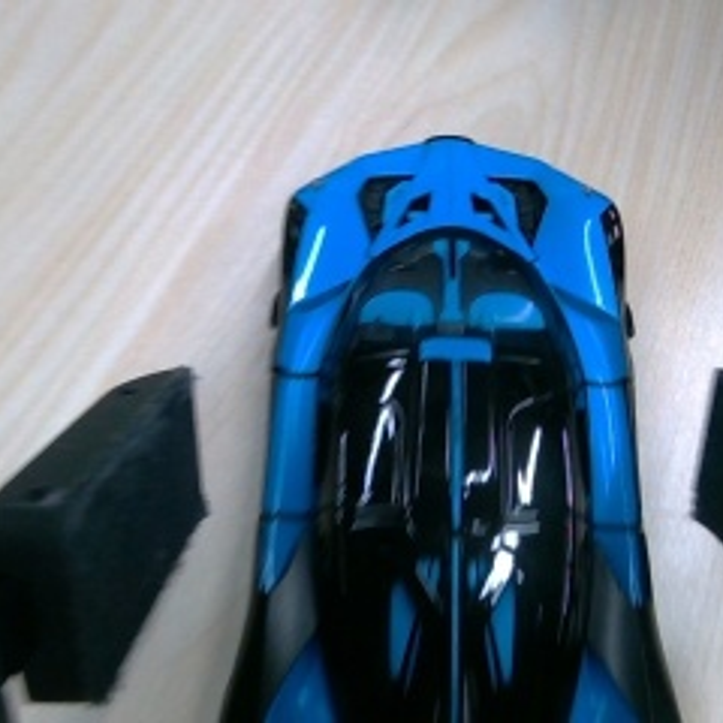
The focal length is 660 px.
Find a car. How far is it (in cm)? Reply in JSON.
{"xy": [450, 607], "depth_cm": 9.1}
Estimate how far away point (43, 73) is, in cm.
18.3
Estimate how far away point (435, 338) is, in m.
0.108
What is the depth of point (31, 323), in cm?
15.0
